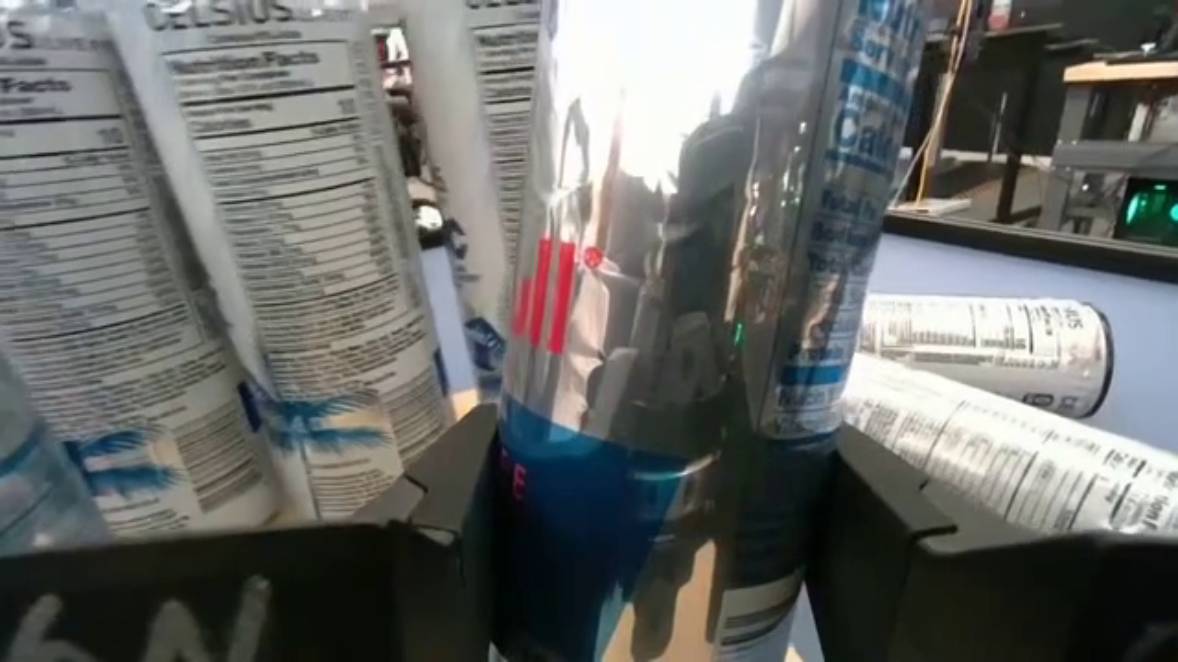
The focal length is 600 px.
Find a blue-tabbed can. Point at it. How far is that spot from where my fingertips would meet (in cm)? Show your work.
Where the fingertips would meet: at (655, 432), depth: about 10.9 cm
Blue-tabbed can: at (709, 181), depth: about 6.7 cm
Forward = object depth - fingertip depth = 6.7 - 10.9 = -4.2 cm
Right of the fingertips: about 0.2 cm
Down from the fingertips: about -3.5 cm
Distance = sqrt(forward^2 + right^2 + down^2) = sqrt((-4.2)^2 + 0.2^2 + (-3.5)^2) = 5.5 cm
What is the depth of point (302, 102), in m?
0.151
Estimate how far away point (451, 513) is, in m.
0.067
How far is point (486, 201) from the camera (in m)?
0.168
